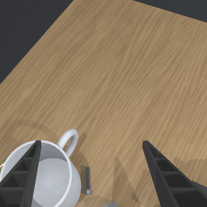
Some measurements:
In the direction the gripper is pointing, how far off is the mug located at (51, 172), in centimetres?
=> 14.5 centimetres
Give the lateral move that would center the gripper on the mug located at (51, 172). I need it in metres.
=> left by 0.047 metres
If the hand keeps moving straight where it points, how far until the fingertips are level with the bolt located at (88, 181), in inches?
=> 5.0 inches
